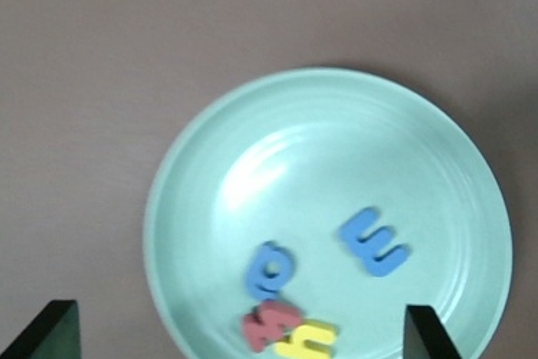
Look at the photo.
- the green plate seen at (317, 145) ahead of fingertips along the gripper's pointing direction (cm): 15.9
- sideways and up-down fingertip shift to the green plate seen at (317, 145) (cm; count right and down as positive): (+3.2, -3.5)
